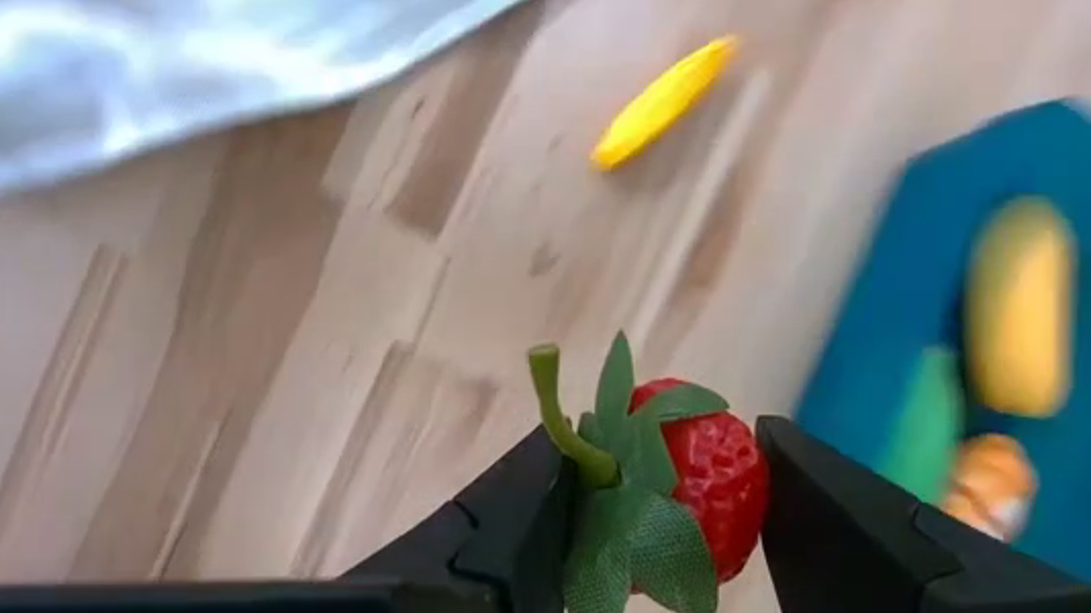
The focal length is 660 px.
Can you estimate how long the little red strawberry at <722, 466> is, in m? 0.022 meters
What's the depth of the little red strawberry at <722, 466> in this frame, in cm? 8.9 centimeters
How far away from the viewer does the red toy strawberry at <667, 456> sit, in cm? 8.9 centimeters
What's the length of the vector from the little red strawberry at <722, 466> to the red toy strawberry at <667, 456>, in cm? 0.8 centimeters
